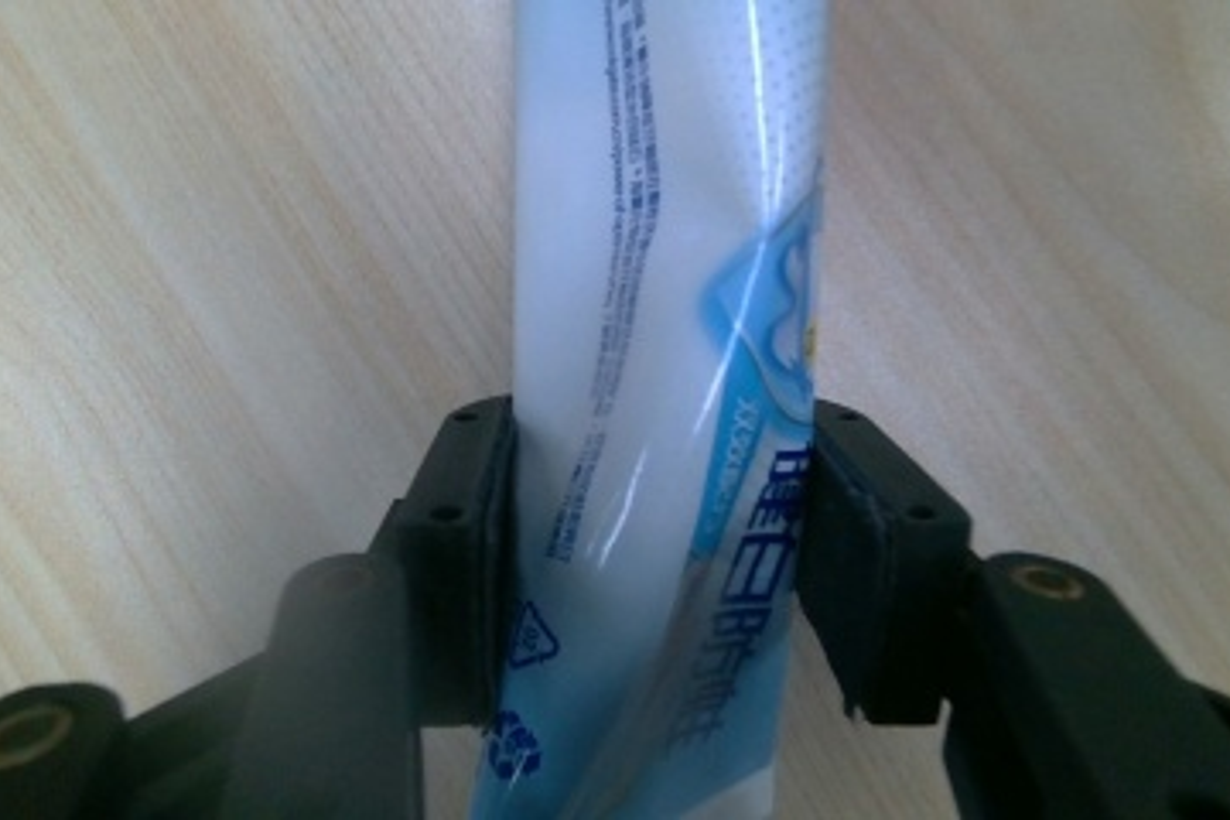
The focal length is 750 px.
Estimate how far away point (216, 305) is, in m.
0.110
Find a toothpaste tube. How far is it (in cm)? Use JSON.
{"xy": [671, 87], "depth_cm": 7.4}
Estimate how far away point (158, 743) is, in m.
0.058
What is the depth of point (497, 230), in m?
0.109
